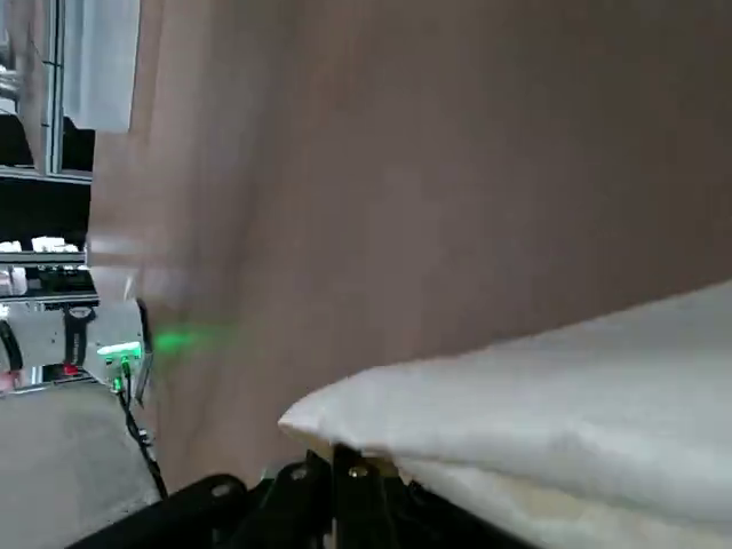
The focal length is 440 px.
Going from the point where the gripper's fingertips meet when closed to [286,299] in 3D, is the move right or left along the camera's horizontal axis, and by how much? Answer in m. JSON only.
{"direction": "left", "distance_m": 0.086}

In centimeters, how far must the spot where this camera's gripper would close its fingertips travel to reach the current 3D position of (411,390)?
2.9

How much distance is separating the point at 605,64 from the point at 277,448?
0.508m

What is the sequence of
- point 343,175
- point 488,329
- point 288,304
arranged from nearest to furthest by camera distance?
point 488,329
point 343,175
point 288,304

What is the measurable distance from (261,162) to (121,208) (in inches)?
26.54

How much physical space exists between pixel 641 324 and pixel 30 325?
99.8 centimetres

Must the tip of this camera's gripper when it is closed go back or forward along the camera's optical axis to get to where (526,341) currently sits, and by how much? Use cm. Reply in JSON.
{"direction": "forward", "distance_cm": 13.9}

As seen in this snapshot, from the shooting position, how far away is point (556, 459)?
14.5 centimetres

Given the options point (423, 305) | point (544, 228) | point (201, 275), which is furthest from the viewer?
point (201, 275)

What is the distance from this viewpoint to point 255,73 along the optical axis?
1.831 ft

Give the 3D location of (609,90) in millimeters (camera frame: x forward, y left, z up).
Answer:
(253, -139, 107)

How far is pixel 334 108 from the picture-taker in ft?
1.449

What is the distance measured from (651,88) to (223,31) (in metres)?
0.578

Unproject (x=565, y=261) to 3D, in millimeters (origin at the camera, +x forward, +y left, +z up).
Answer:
(275, -123, 9)

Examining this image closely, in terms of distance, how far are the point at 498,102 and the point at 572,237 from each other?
10.8 cm

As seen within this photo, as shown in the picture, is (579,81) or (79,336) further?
(79,336)

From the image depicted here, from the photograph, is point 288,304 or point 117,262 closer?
point 288,304

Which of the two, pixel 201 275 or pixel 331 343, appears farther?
pixel 201 275

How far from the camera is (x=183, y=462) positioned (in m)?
0.793

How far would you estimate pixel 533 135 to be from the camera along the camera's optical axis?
0.287m

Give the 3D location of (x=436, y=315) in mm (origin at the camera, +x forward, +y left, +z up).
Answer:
(352, -55, -31)

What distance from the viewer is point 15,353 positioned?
2.728ft

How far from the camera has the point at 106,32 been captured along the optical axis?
87.6cm

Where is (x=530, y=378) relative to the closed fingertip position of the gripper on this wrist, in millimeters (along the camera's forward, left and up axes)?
(16, -72, 15)

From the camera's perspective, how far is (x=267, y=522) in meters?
0.083

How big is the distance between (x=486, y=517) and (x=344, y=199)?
1.210 feet

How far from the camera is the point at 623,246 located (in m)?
0.251
